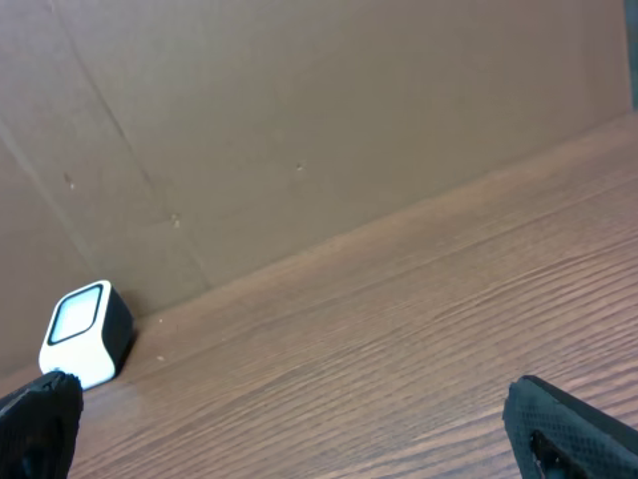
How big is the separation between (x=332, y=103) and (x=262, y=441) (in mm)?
423

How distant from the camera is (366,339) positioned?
1.363ft

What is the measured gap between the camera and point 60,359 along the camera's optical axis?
0.517 meters

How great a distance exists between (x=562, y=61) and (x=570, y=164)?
150 millimetres

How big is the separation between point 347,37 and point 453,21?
141 millimetres

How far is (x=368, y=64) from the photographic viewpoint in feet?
1.868

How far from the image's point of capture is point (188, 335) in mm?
558

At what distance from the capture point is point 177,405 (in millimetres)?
437

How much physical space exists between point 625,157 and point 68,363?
72.6 centimetres

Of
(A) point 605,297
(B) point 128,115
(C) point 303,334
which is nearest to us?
(A) point 605,297

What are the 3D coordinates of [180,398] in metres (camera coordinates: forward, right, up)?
(0.445, -0.146, -0.166)

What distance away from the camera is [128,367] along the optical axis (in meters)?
0.544

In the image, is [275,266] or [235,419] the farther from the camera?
[275,266]

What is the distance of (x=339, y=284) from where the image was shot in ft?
1.733

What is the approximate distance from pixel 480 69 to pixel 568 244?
0.287 metres

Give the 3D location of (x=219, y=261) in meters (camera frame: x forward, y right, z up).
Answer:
(0.648, -0.150, -0.033)

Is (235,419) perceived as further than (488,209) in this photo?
No

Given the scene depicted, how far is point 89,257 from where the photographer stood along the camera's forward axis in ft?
2.042

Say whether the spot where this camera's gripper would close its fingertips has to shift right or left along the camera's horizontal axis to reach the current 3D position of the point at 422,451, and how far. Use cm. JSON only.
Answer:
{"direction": "right", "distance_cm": 7.3}

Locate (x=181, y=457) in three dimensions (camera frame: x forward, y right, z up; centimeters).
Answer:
(37.1, -12.0, -19.0)

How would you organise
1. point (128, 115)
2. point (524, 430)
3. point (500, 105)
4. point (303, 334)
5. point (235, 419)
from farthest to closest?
point (500, 105)
point (128, 115)
point (303, 334)
point (235, 419)
point (524, 430)

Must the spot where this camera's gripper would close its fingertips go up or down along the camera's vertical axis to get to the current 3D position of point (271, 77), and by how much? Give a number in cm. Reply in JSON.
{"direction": "up", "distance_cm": 24.6}

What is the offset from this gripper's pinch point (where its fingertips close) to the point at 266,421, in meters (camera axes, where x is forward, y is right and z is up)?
(0.275, -0.042, -0.122)

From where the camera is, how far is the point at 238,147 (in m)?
0.589

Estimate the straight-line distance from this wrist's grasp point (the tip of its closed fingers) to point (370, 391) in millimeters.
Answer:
281

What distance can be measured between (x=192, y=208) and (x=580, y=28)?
584 millimetres

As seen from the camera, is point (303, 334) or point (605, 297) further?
point (303, 334)
